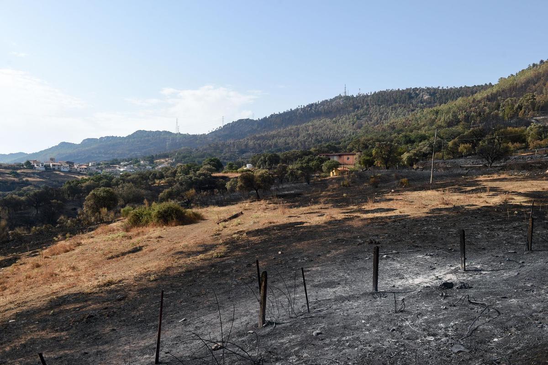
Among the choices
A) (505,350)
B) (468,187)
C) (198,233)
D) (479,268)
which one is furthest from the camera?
(468,187)

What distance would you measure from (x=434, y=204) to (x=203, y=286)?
18.7 m

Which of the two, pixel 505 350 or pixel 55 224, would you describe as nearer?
pixel 505 350

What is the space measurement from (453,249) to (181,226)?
20.1 meters

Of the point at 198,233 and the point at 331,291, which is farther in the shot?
the point at 198,233

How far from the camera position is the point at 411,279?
9.45 m

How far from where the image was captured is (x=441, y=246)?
1273 cm

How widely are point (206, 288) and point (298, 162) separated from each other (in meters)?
65.1

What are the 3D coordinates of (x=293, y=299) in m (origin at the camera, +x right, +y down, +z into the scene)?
(0.54, 3.25, 8.74)

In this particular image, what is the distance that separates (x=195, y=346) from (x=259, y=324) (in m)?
1.43

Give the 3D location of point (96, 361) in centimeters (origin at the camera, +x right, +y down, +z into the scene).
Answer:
(-378, 382, 671)

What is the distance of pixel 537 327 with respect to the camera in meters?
5.95

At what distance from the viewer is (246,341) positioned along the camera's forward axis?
6668mm

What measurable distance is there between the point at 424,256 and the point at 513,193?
18524 mm

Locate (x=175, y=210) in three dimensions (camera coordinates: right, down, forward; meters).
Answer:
(-8.70, 2.50, 27.83)

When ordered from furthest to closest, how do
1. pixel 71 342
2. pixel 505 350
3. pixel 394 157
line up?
1. pixel 394 157
2. pixel 71 342
3. pixel 505 350

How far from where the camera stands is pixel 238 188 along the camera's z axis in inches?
1729

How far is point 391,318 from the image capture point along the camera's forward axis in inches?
274

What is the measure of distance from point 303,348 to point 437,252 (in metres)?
8.07

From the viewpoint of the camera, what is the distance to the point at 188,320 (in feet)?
27.2

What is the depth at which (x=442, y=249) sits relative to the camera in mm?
12281

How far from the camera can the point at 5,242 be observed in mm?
28719

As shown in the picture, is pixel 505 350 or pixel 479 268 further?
pixel 479 268
